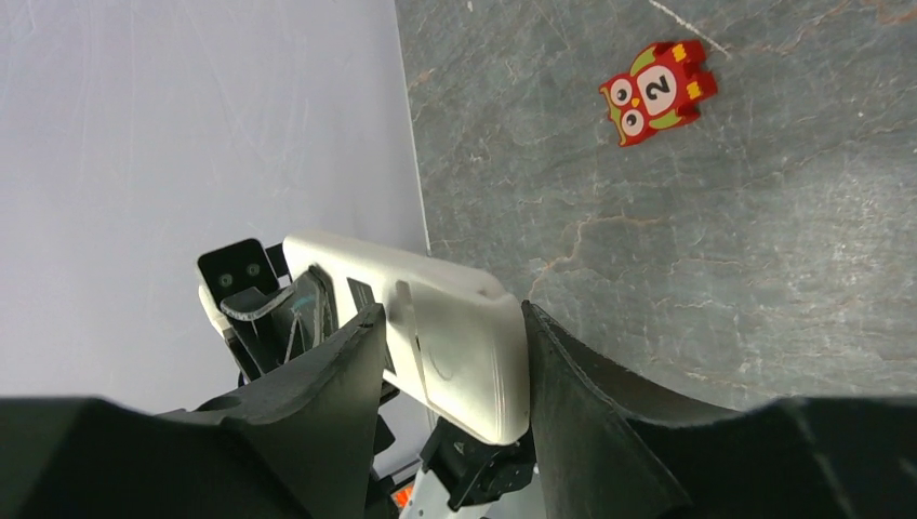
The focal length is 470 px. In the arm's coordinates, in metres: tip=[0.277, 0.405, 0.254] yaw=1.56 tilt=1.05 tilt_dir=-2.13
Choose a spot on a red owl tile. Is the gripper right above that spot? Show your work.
Red owl tile: at (654, 94)
Going straight down, the gripper lands at: (451, 314)
Offset right in the image ≈ -0.088 m, after correcting for the viewing angle (in raw pixels, the point is right of the landing spot)
Offset up in the image ≈ 0.051 m
Image right, in the arm's axes = (cos(yaw), sin(yaw)) = (cos(1.56), sin(1.56)) = (0.011, 1.000)
Image up, in the arm's axes = (-sin(yaw), cos(yaw)) = (-1.000, 0.011)
Move = offset right · image right + offset up · image up = -0.088 · (0.011, 1.000) + 0.051 · (-1.000, 0.011) = (-0.052, -0.087) m
Target = tip + move = (0.277, 0.405) + (-0.052, -0.087) = (0.225, 0.318) m
Distance to move = √((-0.052)² + (-0.087)²) = 0.101 m
Lined up (within 0.02 m)? 0.101 ≥ 0.02, so no
